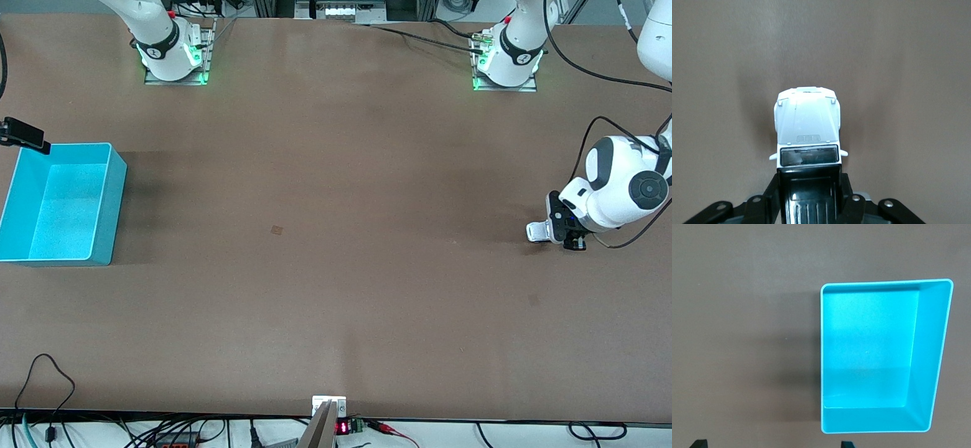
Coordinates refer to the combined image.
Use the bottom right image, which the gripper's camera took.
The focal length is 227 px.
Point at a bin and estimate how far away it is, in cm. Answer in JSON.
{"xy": [877, 356], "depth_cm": 55.3}
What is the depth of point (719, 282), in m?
0.52
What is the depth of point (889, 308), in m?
0.52
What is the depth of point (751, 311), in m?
0.54
